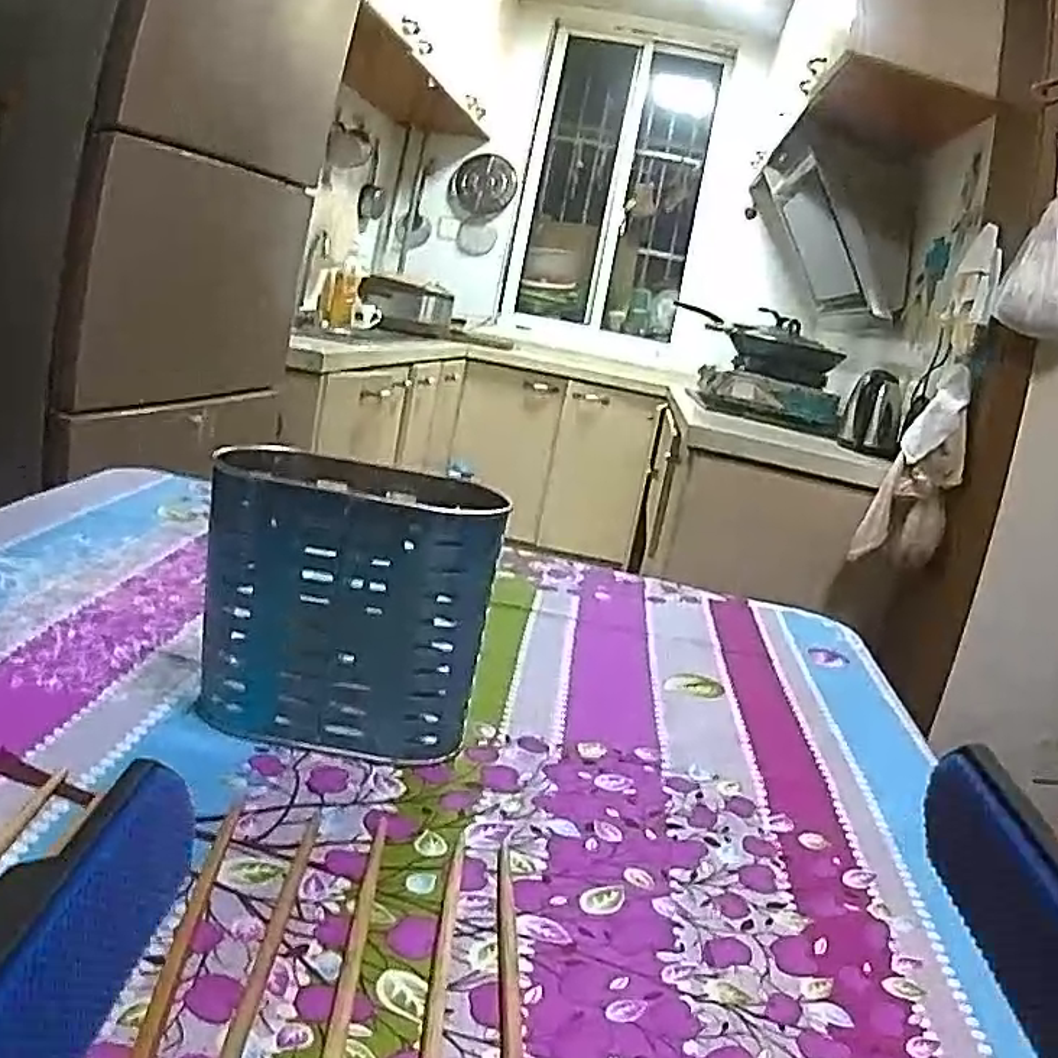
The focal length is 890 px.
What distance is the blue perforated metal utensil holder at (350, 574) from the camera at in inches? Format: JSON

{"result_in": 16.6}

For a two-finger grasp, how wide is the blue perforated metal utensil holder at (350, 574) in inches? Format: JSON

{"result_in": 5.7}

